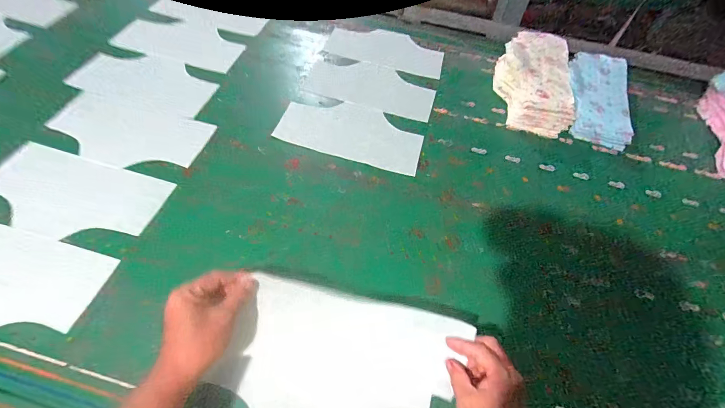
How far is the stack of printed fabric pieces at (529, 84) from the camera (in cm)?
86.3
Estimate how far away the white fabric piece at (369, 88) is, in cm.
85.0
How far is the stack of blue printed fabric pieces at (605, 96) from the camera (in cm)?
85.5
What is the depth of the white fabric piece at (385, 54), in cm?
94.5
